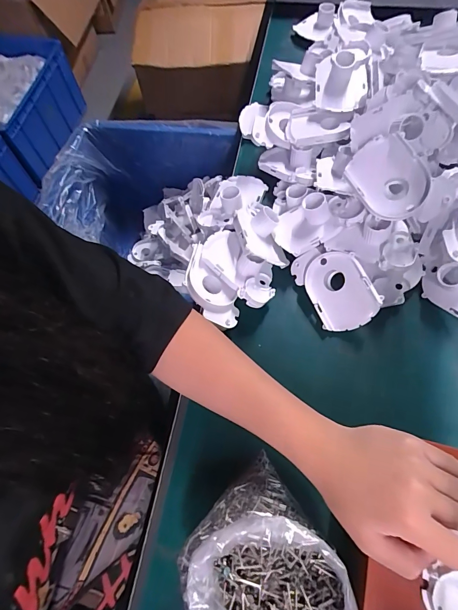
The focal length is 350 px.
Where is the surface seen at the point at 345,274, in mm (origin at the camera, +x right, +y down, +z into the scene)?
(129, -33, 383)

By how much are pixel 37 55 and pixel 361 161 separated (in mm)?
1454

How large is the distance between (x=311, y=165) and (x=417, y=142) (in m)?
0.130

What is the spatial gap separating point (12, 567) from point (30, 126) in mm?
1444

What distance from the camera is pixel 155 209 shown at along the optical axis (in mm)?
909

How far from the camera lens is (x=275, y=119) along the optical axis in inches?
18.33

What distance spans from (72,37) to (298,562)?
74.85 inches

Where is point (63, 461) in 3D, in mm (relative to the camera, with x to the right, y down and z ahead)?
(-111, 105, 232)

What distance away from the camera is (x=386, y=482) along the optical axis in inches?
9.25

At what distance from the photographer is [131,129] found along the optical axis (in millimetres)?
754

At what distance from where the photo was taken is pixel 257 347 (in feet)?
1.288

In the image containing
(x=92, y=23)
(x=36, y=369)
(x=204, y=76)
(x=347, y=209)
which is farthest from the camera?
(x=92, y=23)

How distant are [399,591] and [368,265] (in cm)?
29.3

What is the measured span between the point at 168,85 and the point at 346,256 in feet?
3.569

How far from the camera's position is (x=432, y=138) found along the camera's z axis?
38.4 cm

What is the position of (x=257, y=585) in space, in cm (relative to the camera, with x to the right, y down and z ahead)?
(2.1, 20.8, 25.7)

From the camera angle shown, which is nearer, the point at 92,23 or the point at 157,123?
the point at 157,123

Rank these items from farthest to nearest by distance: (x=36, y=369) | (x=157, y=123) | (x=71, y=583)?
(x=157, y=123) > (x=71, y=583) > (x=36, y=369)

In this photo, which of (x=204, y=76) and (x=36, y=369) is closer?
(x=36, y=369)

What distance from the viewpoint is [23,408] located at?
0.207 m

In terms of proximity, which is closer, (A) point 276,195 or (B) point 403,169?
(B) point 403,169

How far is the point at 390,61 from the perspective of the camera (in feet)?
1.361

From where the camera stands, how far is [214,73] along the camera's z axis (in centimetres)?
107.1
